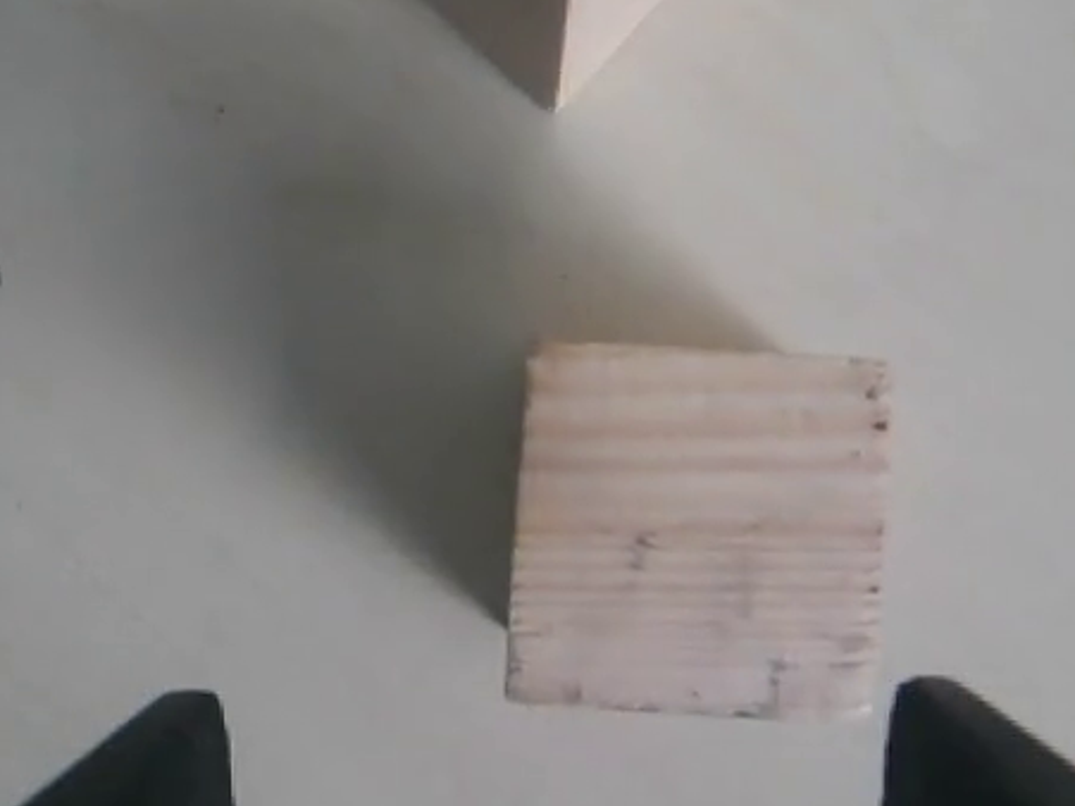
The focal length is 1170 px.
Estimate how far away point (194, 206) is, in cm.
21.0
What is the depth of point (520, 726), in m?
0.211
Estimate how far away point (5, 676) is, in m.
0.209
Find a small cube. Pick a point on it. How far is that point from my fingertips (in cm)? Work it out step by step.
Where the fingertips would meet: pixel (560, 775), depth: about 12.0 cm
Small cube: pixel (704, 513), depth: about 16.1 cm
Forward = object depth - fingertip depth = 16.1 - 12.0 = 4.1 cm
Right of the fingertips: about 2.0 cm
Down from the fingertips: about -2.4 cm
Straight-line distance = sqrt(forward^2 + right^2 + down^2) = sqrt(4.1^2 + 2.0^2 + (-2.4)^2) = 5.2 cm
